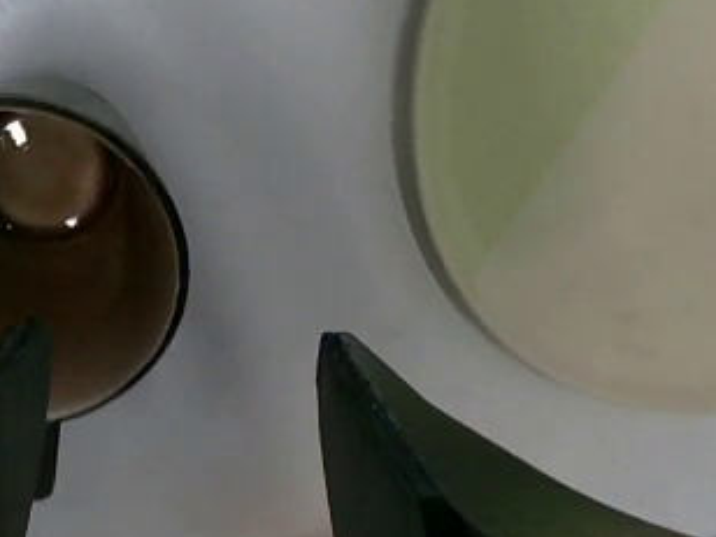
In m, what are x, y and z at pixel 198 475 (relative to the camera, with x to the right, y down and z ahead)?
(-0.051, 0.066, 0.288)

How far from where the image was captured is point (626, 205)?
281 millimetres

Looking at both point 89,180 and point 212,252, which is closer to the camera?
point 89,180

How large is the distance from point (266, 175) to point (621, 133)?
0.102m

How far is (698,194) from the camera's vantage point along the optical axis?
11.27 inches

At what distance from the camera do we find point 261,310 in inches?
10.68

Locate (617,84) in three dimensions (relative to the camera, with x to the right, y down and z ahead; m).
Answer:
(0.071, -0.052, 0.266)

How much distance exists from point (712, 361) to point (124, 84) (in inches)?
7.99

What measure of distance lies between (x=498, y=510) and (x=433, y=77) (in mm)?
186

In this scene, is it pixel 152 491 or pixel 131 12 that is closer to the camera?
pixel 131 12

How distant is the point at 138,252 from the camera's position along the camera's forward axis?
0.703 ft

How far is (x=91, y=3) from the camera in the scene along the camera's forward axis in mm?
227

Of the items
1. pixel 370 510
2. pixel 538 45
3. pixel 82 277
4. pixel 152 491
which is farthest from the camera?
pixel 152 491

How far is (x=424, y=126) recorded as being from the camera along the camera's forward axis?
0.836 feet

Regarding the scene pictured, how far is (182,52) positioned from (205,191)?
0.130ft

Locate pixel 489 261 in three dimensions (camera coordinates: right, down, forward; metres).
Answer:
(0.037, -0.002, 0.276)

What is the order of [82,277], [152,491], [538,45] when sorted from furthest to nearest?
[152,491], [538,45], [82,277]

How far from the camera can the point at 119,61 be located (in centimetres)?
23.5

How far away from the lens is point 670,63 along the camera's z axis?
267 millimetres

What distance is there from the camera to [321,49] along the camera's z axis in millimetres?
247

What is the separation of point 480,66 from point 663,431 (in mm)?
146

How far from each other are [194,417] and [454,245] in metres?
0.095

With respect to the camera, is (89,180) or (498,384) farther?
(498,384)
